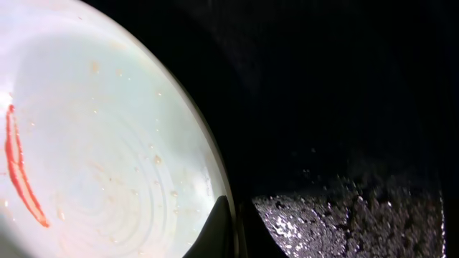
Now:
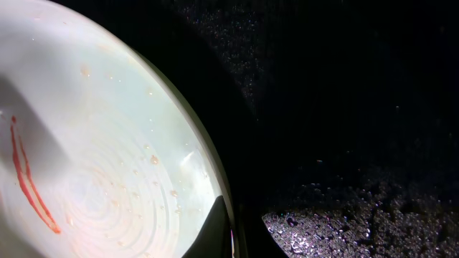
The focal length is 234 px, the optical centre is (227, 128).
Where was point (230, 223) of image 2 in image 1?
on the gripper
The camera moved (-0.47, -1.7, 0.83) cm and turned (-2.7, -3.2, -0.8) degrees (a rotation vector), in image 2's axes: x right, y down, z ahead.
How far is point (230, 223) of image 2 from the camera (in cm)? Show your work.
In image 1: it moves with the camera, so can't triangulate
Depth by eye ≈ 7.5 cm
